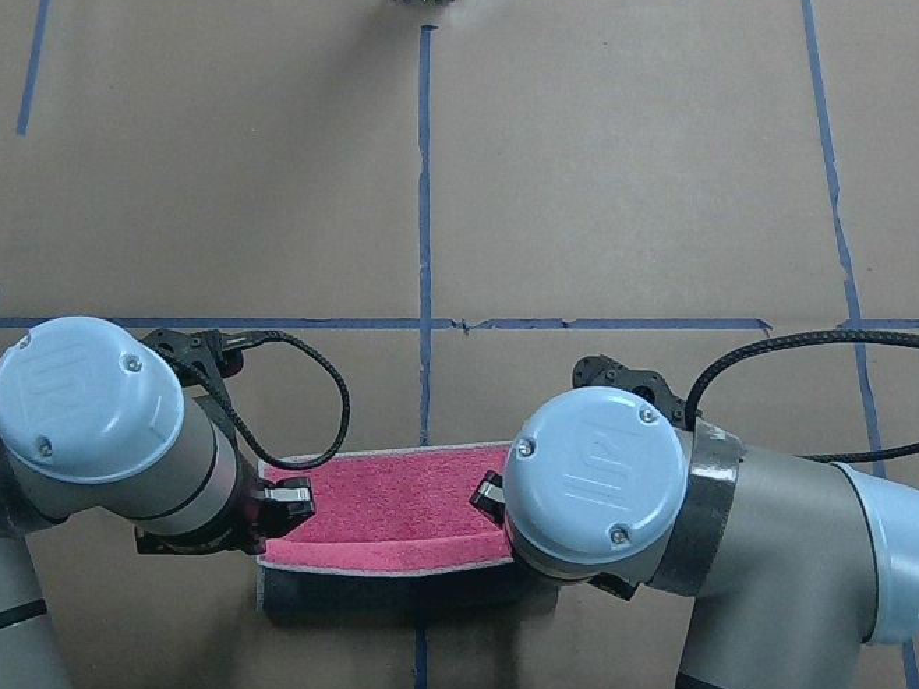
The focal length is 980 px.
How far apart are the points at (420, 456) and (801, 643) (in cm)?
47.0
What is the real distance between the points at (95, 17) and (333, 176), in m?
0.320
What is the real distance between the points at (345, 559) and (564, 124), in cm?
50.1
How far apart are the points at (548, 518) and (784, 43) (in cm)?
81.3
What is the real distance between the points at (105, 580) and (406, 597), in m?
0.254
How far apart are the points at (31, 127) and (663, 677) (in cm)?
79.7
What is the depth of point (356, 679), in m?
0.784
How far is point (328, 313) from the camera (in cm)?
89.8
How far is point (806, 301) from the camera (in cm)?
90.5
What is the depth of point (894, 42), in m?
1.018
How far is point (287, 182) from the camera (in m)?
0.948
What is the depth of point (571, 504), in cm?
41.3
